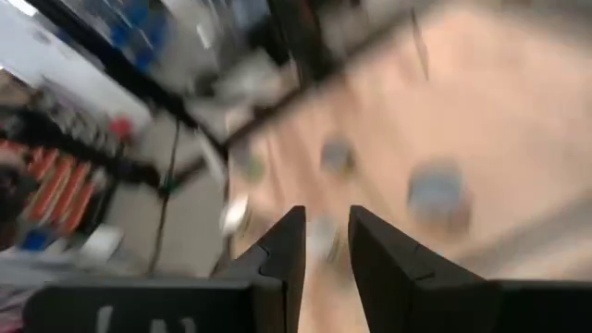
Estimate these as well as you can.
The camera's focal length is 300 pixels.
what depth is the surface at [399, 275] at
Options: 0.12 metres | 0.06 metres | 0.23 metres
0.06 metres

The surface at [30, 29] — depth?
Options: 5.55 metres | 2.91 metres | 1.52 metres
2.91 metres

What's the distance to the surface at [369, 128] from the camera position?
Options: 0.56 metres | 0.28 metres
0.56 metres

